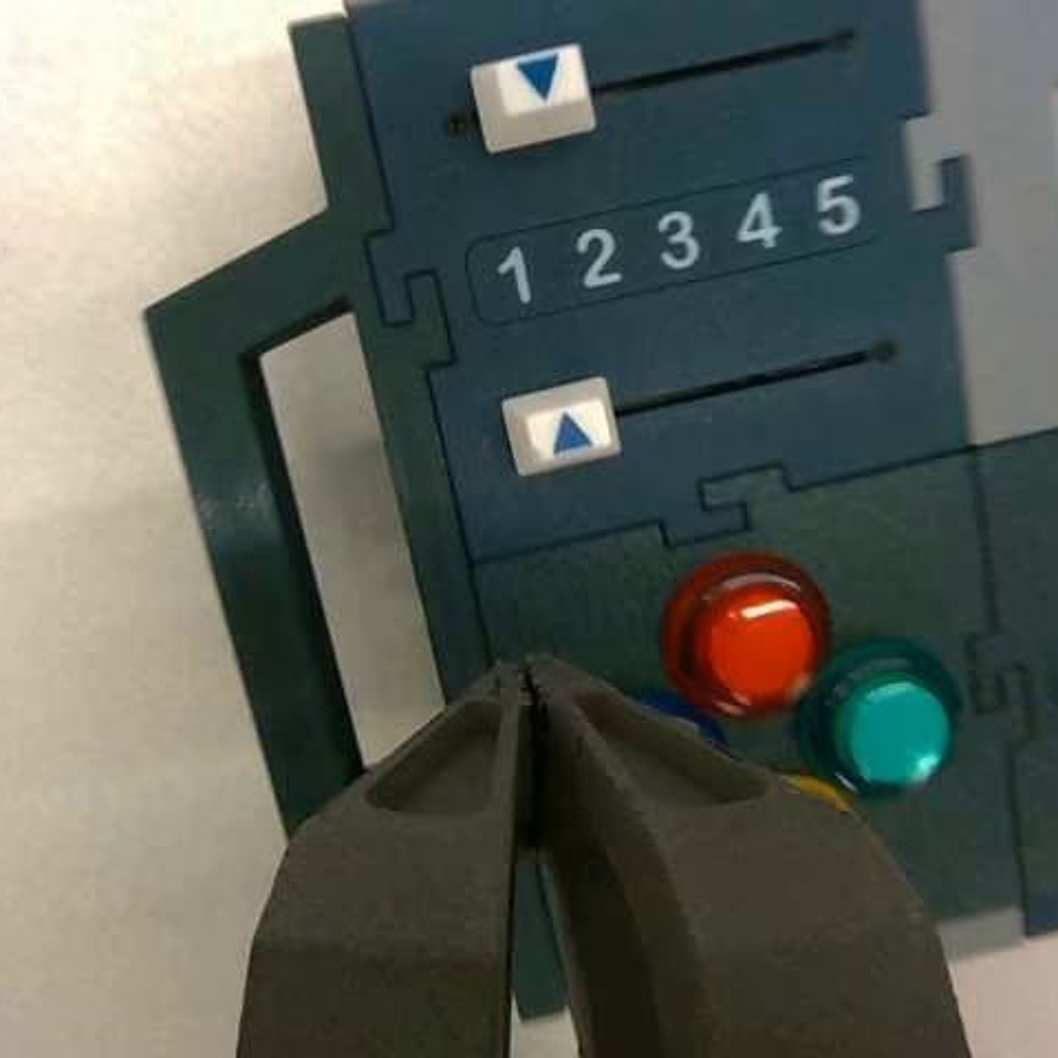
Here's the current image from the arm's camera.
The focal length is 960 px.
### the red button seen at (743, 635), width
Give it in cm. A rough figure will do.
approx. 3 cm

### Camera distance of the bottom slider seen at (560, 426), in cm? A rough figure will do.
approx. 17 cm

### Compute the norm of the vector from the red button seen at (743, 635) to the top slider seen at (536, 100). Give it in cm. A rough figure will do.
approx. 10 cm

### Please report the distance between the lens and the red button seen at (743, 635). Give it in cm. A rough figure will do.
approx. 18 cm

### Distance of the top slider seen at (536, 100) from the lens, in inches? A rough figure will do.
approx. 6 in

